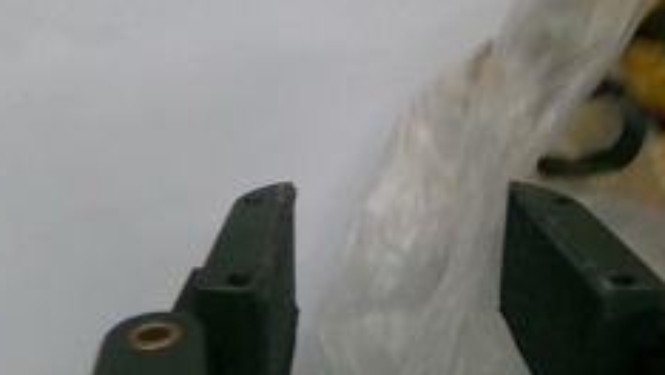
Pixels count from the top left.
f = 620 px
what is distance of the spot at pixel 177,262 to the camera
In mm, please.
~145 millimetres

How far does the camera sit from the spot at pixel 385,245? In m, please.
~0.143 metres

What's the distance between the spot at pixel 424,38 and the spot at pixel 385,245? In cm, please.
~8.2 centimetres

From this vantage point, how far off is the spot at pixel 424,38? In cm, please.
~19.5 centimetres

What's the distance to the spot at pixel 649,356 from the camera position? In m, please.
~0.071 metres

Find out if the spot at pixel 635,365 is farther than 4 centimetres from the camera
Yep

